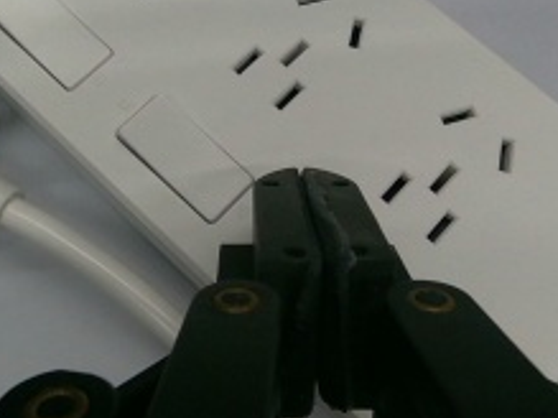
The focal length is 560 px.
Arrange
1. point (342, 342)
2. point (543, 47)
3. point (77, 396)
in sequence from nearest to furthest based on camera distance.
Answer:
1. point (77, 396)
2. point (342, 342)
3. point (543, 47)

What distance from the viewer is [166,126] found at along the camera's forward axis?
12.0 centimetres

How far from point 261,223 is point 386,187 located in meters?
0.04

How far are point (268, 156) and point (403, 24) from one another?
0.153ft

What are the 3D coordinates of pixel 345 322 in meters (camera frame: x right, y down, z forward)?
(0.009, 0.016, 0.079)

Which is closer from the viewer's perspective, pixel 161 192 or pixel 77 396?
pixel 77 396

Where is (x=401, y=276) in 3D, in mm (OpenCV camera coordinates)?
(18, 10, 81)

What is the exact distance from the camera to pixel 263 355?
63 mm

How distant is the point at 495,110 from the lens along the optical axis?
0.416ft

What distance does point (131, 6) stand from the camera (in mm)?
128

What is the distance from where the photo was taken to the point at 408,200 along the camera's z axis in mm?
119

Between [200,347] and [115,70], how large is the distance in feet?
0.27

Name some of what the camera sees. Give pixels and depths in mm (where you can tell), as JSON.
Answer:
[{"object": "strip", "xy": [487, 161], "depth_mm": 123}, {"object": "white cable", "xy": [67, 243]}]

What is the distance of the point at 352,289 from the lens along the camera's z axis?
0.255ft

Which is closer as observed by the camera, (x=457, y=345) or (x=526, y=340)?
(x=457, y=345)

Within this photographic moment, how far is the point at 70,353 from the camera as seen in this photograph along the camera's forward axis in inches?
5.08

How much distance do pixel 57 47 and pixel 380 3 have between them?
76mm

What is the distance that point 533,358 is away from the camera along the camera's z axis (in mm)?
112
